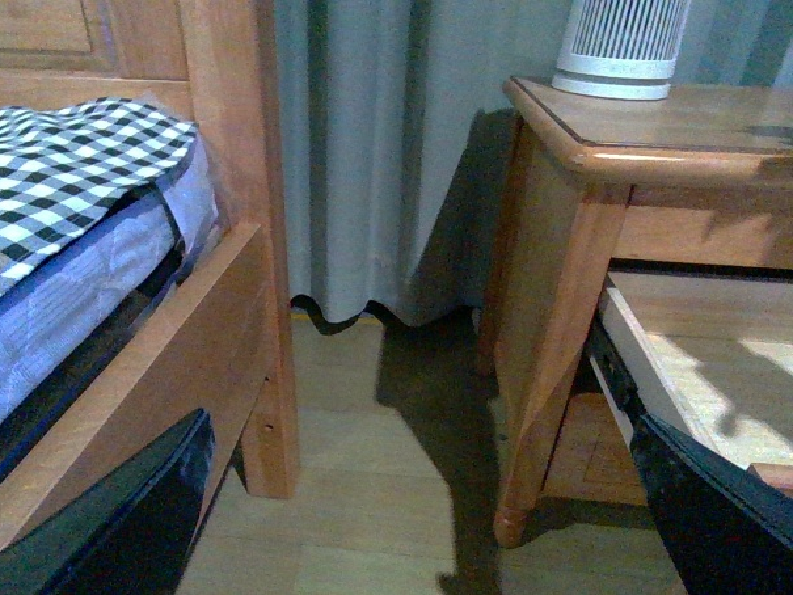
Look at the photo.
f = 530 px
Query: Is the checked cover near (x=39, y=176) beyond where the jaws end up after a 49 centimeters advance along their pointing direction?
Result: no
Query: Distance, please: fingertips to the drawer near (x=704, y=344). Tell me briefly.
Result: My estimate: 43.5 centimeters.
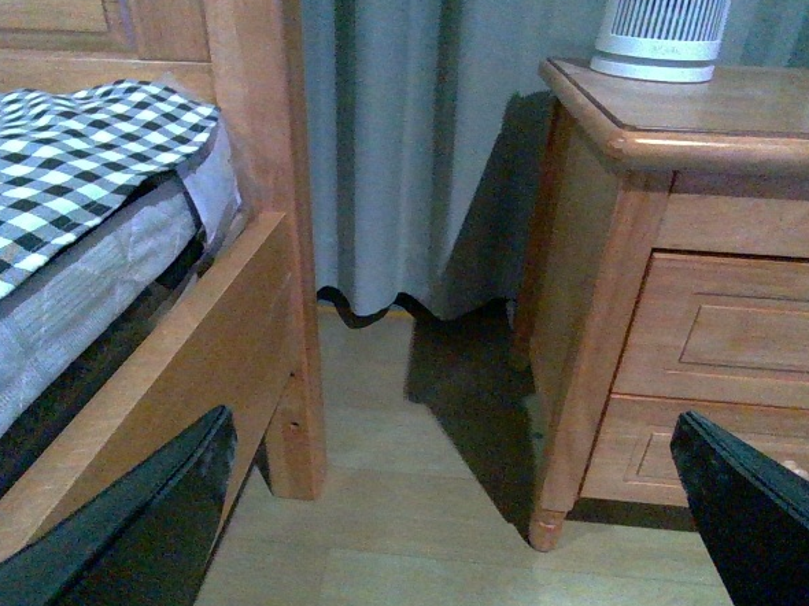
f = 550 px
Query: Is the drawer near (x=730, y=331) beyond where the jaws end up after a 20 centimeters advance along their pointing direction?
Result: yes
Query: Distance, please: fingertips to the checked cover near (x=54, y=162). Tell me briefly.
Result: My estimate: 27.8 centimeters.
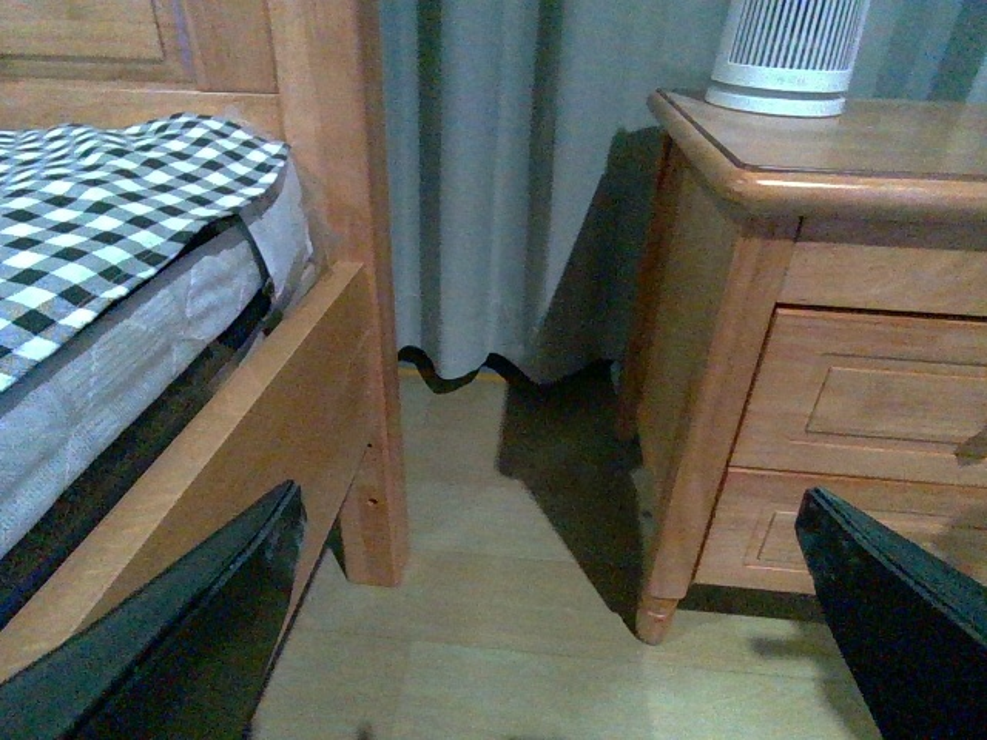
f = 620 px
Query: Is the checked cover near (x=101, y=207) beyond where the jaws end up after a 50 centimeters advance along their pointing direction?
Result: no
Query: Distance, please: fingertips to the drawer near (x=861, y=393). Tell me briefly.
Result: My estimate: 43.3 centimeters.
